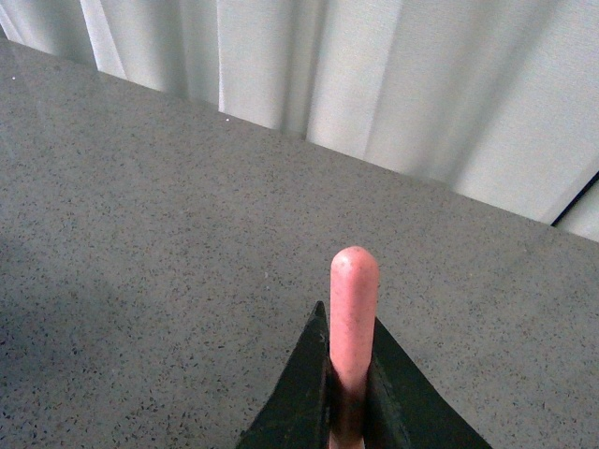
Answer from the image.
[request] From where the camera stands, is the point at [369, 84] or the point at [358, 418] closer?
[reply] The point at [358, 418]
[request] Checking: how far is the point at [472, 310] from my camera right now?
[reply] Approx. 33.1 centimeters
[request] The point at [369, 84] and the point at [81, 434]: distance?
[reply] Approx. 38.7 centimeters
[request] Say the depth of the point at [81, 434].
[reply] Approx. 22.8 centimeters
